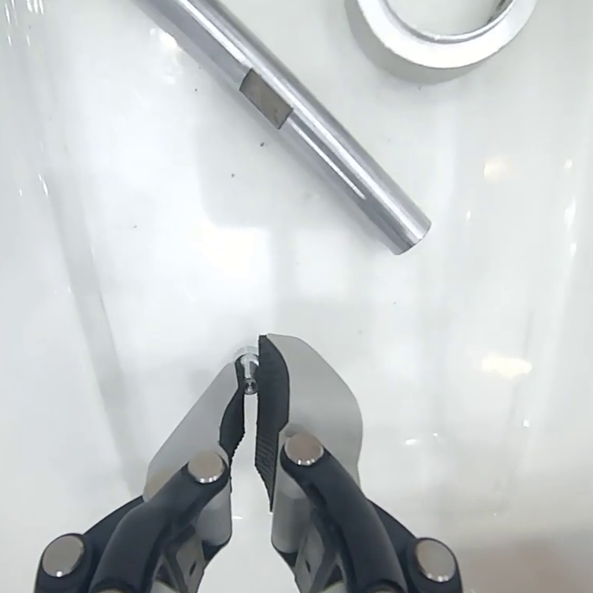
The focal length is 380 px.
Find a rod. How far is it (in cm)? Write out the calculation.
Position in the image: (313, 139)
Endpoints: (235, 89), (271, 51)
Span in pixels = √((271 − 235)² + (89 − 51)²) = 52 px
Physical span ≈ 1.5 cm
Depth = focal length × physical span / span in pixels = 380 × 1.5 / 52 = 11.0 cm
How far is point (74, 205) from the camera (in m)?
0.132
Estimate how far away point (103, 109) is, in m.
0.121
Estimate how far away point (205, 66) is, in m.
0.112
